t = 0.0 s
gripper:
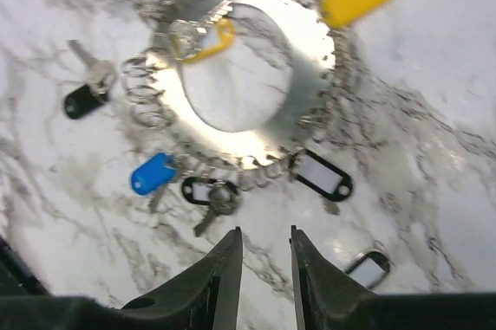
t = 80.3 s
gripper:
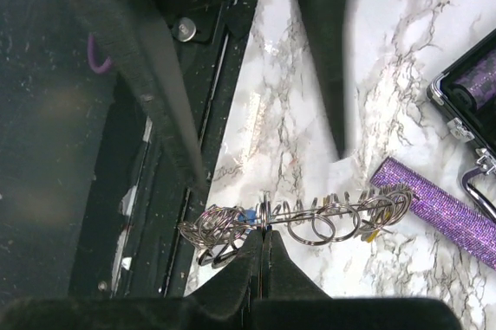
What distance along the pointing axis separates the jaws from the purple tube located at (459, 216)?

0.120 m along the approach axis.

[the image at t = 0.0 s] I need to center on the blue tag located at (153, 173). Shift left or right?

That's left.

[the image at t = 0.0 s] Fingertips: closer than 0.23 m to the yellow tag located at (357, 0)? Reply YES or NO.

YES.

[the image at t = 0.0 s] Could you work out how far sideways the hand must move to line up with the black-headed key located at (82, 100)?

My estimate is 0.156 m to the left.

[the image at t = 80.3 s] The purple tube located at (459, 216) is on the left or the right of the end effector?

My answer: right.

